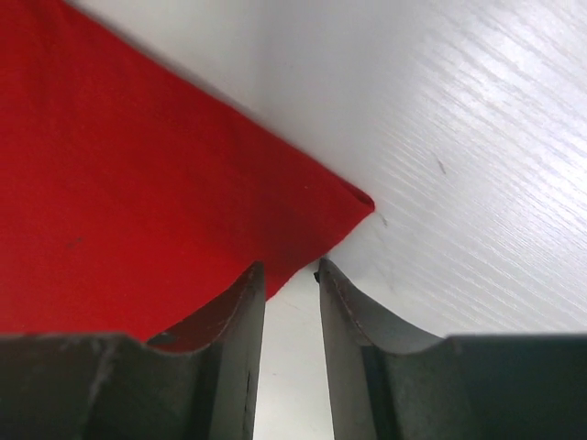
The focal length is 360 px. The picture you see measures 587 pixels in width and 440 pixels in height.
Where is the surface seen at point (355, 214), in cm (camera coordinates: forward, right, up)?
(13.1, 2.2, 0.4)

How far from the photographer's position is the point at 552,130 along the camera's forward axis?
0.10 meters

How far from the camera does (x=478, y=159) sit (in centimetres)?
11.0

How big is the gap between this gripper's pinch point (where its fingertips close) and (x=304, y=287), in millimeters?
19

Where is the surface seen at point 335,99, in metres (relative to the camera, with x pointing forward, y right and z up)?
(0.107, 0.012, 0.038)

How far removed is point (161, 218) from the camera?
0.499 feet

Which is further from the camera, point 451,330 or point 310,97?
point 451,330

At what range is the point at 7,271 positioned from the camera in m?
0.20

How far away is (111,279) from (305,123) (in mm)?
139

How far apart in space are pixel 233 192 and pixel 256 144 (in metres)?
0.02

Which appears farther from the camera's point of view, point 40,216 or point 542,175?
point 40,216

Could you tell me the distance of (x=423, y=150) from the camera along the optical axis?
11.1 cm

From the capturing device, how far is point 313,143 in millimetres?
117

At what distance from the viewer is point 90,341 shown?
33 mm

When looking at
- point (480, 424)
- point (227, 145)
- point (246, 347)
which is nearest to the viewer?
point (480, 424)

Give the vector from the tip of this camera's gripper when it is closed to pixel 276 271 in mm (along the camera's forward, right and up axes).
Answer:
(10, -7, -3)

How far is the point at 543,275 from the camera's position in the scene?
0.13 meters

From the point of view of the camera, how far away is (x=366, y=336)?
0.07 metres

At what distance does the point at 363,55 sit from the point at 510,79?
0.04 m

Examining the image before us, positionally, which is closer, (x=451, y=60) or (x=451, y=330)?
(x=451, y=60)

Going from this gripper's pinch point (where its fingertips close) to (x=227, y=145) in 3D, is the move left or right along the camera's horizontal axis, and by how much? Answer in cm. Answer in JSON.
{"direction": "left", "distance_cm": 2.2}

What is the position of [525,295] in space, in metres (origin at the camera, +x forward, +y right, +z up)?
(0.141, 0.091, -0.028)

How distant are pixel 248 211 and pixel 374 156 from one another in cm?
5.4

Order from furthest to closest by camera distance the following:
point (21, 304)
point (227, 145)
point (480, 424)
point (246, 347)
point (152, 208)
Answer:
point (21, 304), point (152, 208), point (227, 145), point (246, 347), point (480, 424)

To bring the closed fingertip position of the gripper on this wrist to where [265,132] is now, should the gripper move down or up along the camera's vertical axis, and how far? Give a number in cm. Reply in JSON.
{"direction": "up", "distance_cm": 4.8}

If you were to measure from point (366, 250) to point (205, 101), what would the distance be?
0.08 metres

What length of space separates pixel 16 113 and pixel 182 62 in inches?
2.95
